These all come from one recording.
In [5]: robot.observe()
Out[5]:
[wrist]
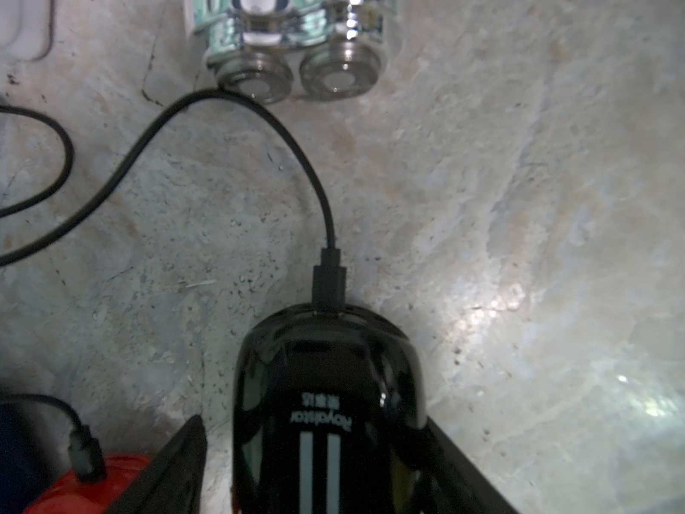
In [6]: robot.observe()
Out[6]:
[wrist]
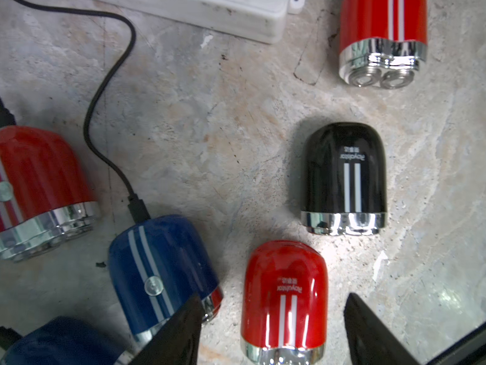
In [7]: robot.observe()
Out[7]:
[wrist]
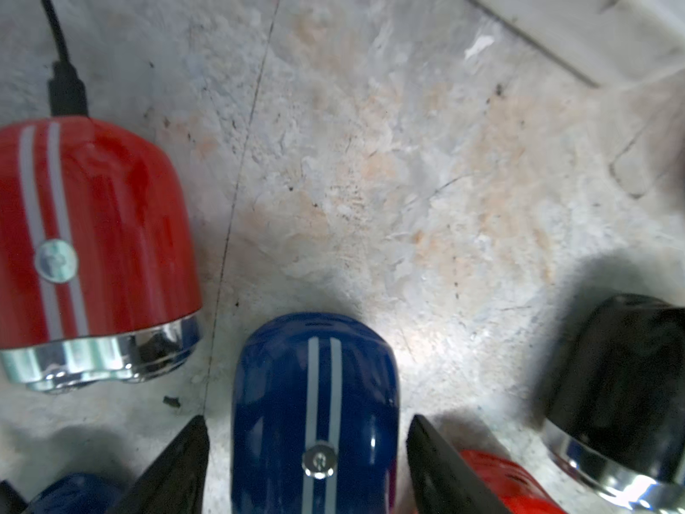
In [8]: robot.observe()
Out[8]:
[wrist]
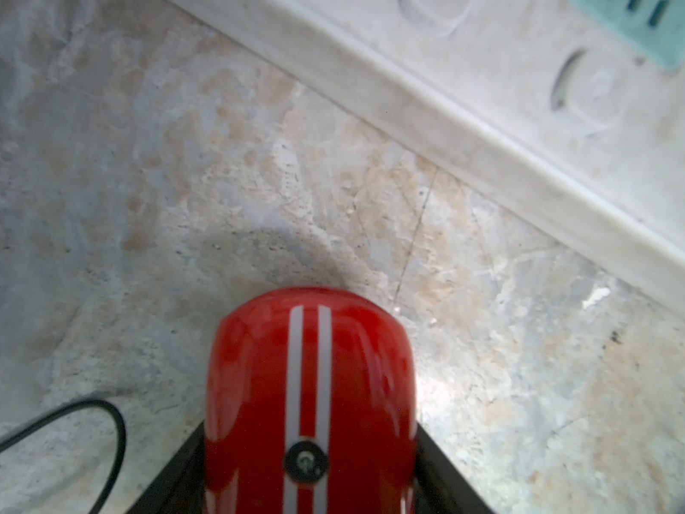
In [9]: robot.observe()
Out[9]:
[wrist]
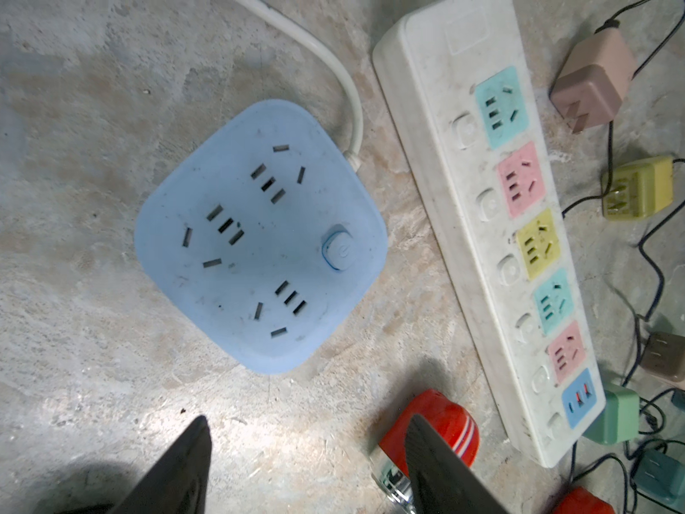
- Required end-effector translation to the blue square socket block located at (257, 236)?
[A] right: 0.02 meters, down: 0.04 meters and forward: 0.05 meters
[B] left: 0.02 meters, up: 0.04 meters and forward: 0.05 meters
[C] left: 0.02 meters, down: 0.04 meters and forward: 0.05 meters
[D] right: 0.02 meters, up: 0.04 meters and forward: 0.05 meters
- [B]
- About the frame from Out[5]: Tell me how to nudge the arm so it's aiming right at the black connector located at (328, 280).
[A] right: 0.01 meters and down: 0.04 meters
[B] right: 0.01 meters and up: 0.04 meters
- [B]
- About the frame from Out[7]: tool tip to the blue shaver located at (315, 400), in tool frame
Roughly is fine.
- Right: 0.00 meters, up: 0.02 meters and back: 0.01 meters.
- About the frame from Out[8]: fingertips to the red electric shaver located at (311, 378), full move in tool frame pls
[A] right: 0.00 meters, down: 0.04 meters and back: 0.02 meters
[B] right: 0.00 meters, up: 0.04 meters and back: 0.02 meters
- [B]
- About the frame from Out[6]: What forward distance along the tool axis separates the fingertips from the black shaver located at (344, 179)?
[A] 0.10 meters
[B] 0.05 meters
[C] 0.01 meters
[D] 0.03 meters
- [B]
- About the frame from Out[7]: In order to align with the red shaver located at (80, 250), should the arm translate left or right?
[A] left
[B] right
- [A]
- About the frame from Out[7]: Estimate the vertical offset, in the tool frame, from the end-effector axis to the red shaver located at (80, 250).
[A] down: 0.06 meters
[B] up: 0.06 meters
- [B]
